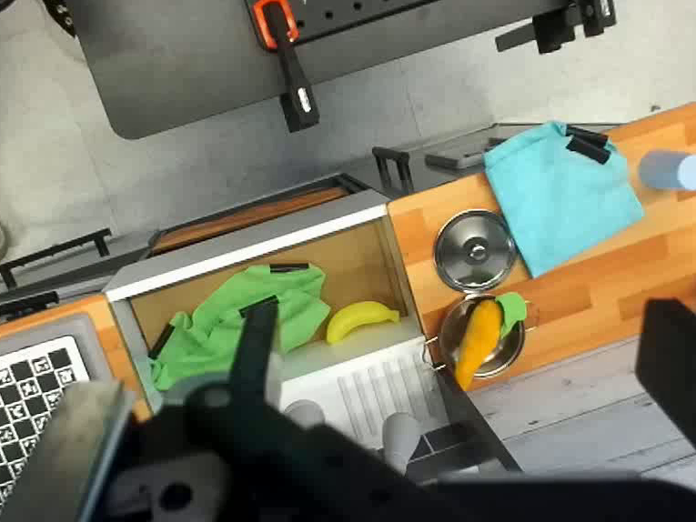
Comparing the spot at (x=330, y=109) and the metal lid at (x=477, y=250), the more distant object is the spot at (x=330, y=109).
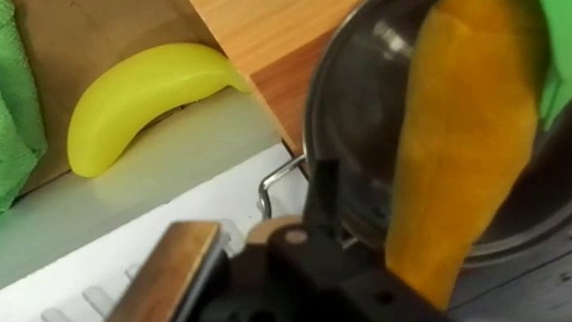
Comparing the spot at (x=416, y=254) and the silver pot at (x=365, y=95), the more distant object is the silver pot at (x=365, y=95).
